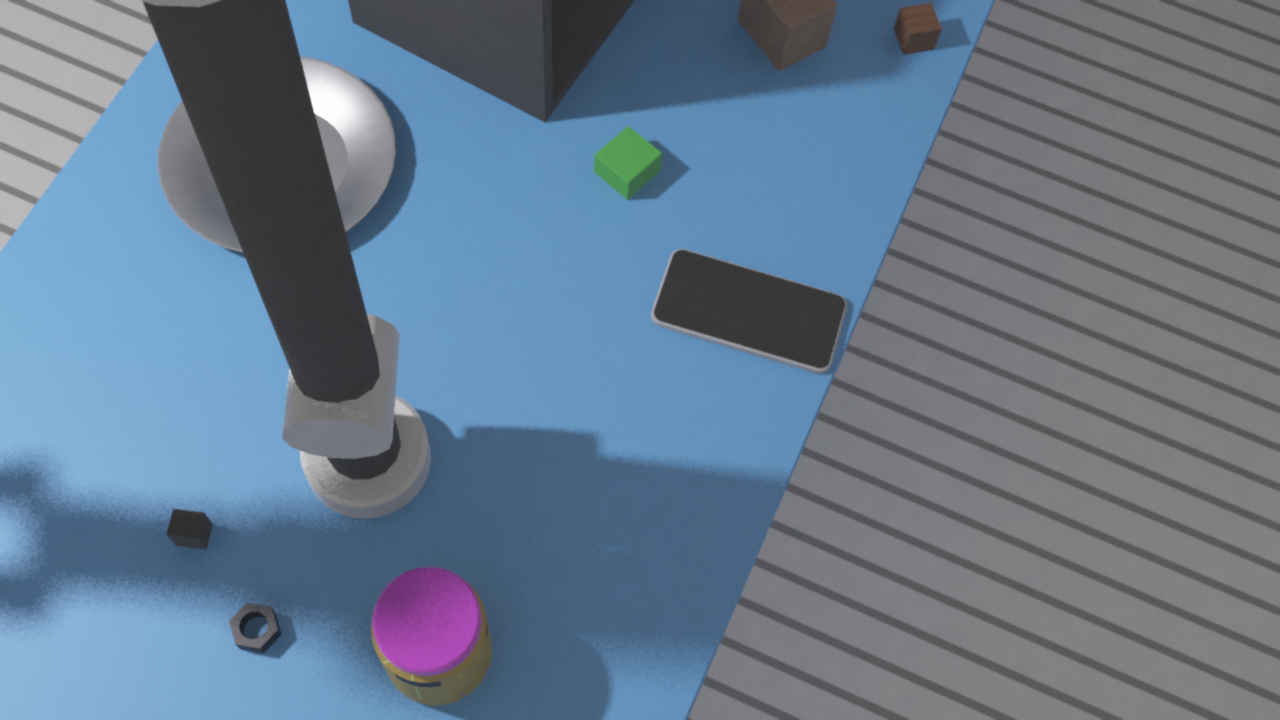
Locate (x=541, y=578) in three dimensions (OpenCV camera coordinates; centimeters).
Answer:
(-7.6, 16.9, 110.2)

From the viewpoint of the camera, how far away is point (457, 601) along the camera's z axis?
983 mm

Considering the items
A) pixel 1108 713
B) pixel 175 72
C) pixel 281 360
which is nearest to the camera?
pixel 175 72

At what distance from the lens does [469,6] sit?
46.62 inches

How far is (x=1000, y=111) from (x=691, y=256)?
47.75 inches

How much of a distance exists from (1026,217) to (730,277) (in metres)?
1.113

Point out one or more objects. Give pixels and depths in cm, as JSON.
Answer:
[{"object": "nut", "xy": [247, 616], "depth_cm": 106.9}, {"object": "jar", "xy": [432, 635], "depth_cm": 97.2}]

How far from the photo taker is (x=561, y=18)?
4.293 ft

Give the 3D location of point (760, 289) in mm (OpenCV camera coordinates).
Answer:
(102, -60, 1207)

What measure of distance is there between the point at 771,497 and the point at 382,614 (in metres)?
0.331

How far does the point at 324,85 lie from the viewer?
1264 mm

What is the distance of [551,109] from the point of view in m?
1.273

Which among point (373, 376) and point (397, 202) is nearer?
point (373, 376)

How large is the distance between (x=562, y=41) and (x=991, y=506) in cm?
101.6

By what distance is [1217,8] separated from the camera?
237.2 centimetres

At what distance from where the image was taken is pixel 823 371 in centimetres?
118.1

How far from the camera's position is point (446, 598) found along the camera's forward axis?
3.227ft

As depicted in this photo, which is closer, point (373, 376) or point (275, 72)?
point (275, 72)
